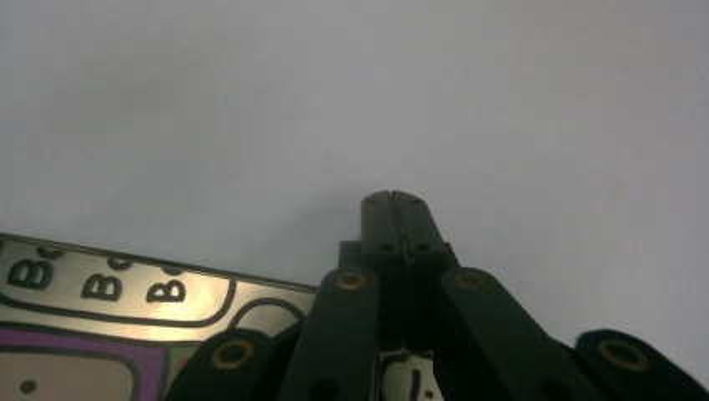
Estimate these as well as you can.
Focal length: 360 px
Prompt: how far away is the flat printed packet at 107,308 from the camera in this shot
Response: Somewhere near 8 centimetres.

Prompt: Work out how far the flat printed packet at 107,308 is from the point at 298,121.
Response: Estimated: 8 centimetres.

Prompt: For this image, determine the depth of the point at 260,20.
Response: Estimated at 14 centimetres.

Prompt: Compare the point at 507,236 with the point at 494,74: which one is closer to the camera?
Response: The point at 507,236 is closer to the camera.

